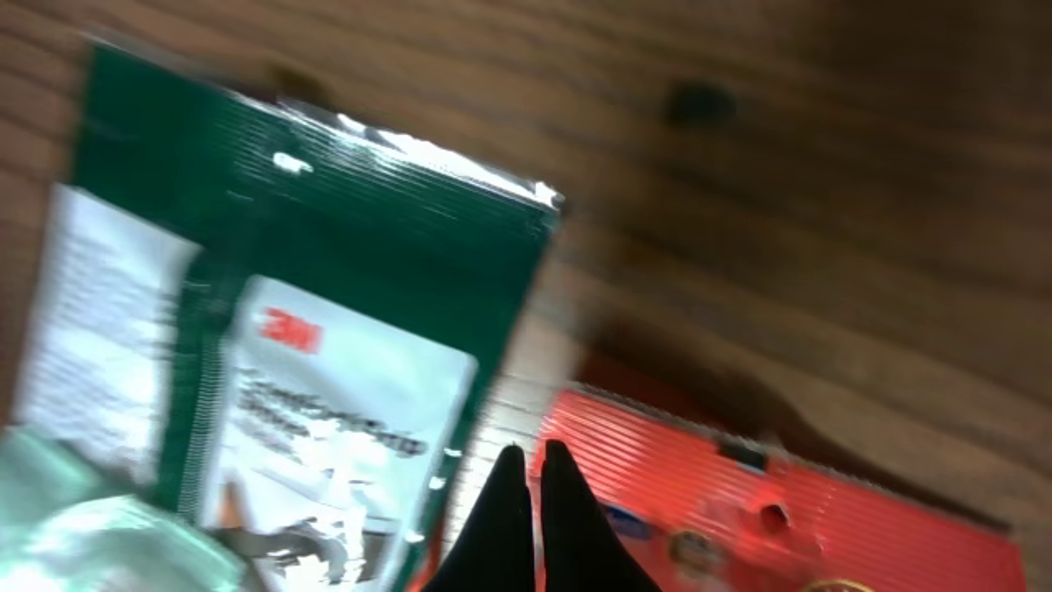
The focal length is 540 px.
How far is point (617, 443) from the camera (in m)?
0.122
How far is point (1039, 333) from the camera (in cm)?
12.2
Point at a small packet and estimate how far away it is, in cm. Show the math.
Pixel: (293, 255)
Endpoints: (198, 523), (332, 113)
Span in the image = sqrt((332 - 198)^2 + (523 - 113)^2) = 431 px
True span: about 12.0 cm
Distance from the camera = focal length * true span / span in the image = 540 * 12.0 / 431 = 15.0 cm
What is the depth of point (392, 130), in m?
0.140
